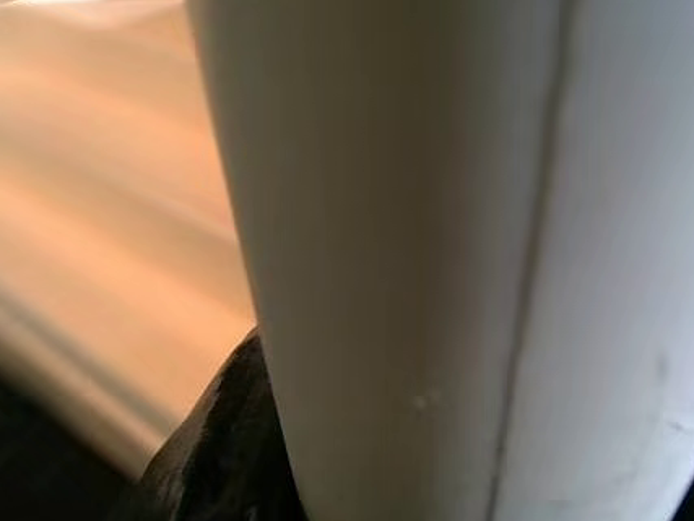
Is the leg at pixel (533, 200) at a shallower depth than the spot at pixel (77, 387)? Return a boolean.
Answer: true
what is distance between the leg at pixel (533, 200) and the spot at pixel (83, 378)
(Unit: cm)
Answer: I'd say 18 centimetres.
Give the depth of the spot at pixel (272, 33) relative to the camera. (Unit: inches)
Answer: Depth: 2 inches.
